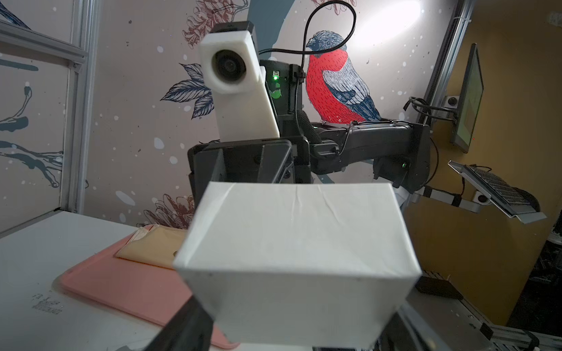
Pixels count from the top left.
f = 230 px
How far is the spot at pixel 86,20 from me, looking through this camera in cm? Use a full sentence. The spot at pixel 86,20 appears at a camera distance of 62.4 cm.
What's the distance from my viewpoint to the spot at pixel 245,311 in cm? Use a full sentence. The camera is separated from the spot at pixel 245,311 by 8.3 cm.
How far off is the spot at pixel 507,180 from whoever took this picture in cm? Use a full sentence. In this image, the depth of the spot at pixel 507,180 is roughly 82.0 cm.
From where this photo was taken, how far away is the spot at pixel 77,344 in cm? Use a full sentence. The spot at pixel 77,344 has a depth from the camera of 38.6 cm.
Please compare the spot at pixel 271,227 and the spot at pixel 183,215 and say which is nearer to the camera. Use a full sentence. Between the spot at pixel 271,227 and the spot at pixel 183,215, the one that comes first in depth is the spot at pixel 271,227.
Please tell me the depth of the spot at pixel 216,312 as seen from the camera. (Unit: cm) Use a full sentence. The camera is separated from the spot at pixel 216,312 by 8.6 cm.
Report the point-to-point distance between the spot at pixel 271,227 and the spot at pixel 183,215. (Unit: cm) Use a full sentence. Measured in 3D, the distance from the spot at pixel 271,227 to the spot at pixel 183,215 is 77.7 cm.
